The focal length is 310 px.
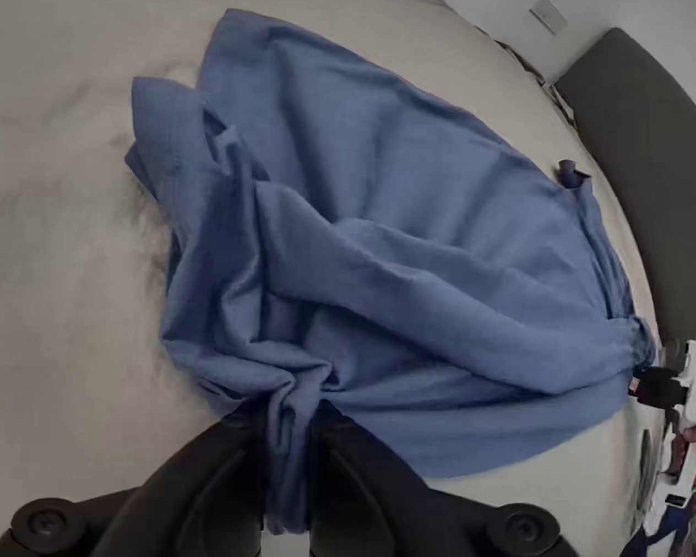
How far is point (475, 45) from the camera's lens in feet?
1.892

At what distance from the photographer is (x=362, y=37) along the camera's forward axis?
0.266m

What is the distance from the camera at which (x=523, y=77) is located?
2.440 ft

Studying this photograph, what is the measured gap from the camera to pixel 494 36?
0.908 meters

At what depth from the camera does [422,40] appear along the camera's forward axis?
0.363 metres

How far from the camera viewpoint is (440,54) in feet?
1.206

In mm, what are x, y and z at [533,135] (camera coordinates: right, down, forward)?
(321, -229, 437)

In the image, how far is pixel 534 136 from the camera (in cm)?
43.9

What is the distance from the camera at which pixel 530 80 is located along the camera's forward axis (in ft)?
2.719

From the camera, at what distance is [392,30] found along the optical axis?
1.055 ft
